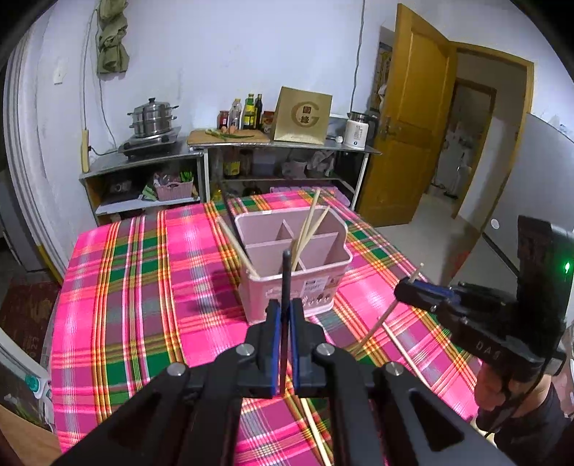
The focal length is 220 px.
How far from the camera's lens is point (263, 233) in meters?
0.33

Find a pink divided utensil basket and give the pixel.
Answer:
(294,274)

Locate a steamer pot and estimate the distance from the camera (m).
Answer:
(152, 118), 0.937 m

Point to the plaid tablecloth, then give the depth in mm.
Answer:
[141, 288], 329 mm

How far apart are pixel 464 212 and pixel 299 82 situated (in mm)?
2689

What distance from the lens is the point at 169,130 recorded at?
3.455ft

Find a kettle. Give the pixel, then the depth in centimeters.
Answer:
(357,130), 123.0 centimeters

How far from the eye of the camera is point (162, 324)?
0.932 feet

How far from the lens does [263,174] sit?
156.1cm

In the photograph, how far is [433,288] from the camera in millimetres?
152

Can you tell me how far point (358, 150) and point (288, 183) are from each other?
576 millimetres

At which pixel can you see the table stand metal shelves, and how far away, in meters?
[262, 145], 1.097 meters

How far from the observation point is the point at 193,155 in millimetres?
999

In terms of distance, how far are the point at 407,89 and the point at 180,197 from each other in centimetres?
167.2

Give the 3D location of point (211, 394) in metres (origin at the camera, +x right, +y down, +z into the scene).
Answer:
(-0.024, 0.050, 0.054)

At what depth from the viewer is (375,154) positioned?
144.0 cm

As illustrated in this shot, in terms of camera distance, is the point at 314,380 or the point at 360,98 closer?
the point at 314,380

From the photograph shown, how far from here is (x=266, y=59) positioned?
3.863 ft

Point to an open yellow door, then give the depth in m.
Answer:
(406,114), 1.312 m

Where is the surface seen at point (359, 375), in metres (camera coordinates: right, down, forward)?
(0.024, 0.047, 0.061)

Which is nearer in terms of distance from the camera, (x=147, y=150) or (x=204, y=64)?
(x=147, y=150)

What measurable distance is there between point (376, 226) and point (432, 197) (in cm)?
193.5

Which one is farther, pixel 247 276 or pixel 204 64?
pixel 204 64
